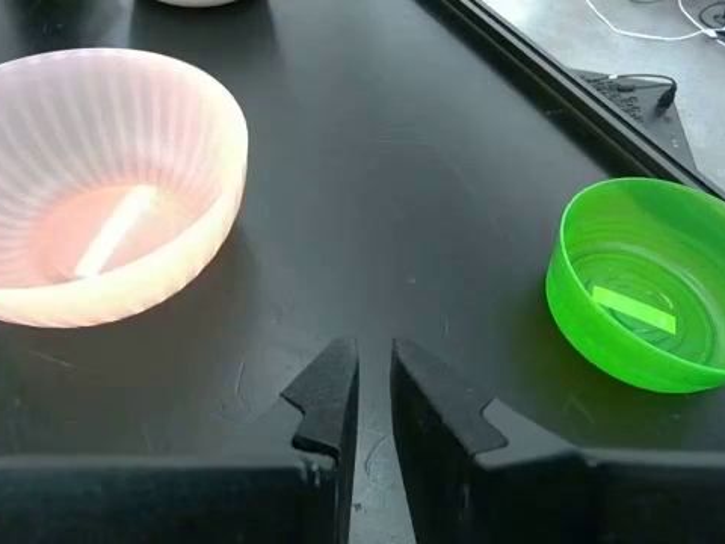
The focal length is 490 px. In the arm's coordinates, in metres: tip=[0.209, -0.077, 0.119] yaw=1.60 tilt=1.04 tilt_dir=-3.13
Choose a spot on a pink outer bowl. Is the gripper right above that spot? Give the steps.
Pink outer bowl: at (52, 182)
Where the gripper would land: (334, 504)
Error right in the image: about -0.171 m
Error up in the image: about 0.174 m
Image right, in the arm's axes = (cos(yaw), sin(yaw)) = (cos(1.60), sin(1.60)) = (-0.029, 1.000)
Image up, in the arm's axes = (-sin(yaw), cos(yaw)) = (-1.000, -0.029)
Move = error right * image right + error up * image up = -0.171 * (-0.029, 1.000) + 0.174 * (-1.000, -0.029) = (-0.169, -0.176) m
Target = tip + move = (0.209, -0.077) + (-0.169, -0.176) = (0.040, -0.253) m
Length of the move = sqrt((-0.169)^2 + (-0.176)^2) = 0.244 m
Lined up (within 0.02 m)? 0.244 >= 0.02, so no
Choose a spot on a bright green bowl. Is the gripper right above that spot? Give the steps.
Bright green bowl: at (675, 278)
Where the gripper would land: (334, 504)
Error right in the image: about 0.199 m
Error up in the image: about 0.119 m
Image right, in the arm's axes = (cos(yaw), sin(yaw)) = (cos(1.60), sin(1.60)) = (-0.029, 1.000)
Image up, in the arm's axes = (-sin(yaw), cos(yaw)) = (-1.000, -0.029)
Move = error right * image right + error up * image up = 0.199 * (-0.029, 1.000) + 0.119 * (-1.000, -0.029) = (-0.125, 0.196) m
Target = tip + move = (0.209, -0.077) + (-0.125, 0.196) = (0.084, 0.119) m
Length of the move = sqrt((-0.125)^2 + 0.196^2) = 0.232 m
Lined up (within 0.02 m)? 0.232 >= 0.02, so no
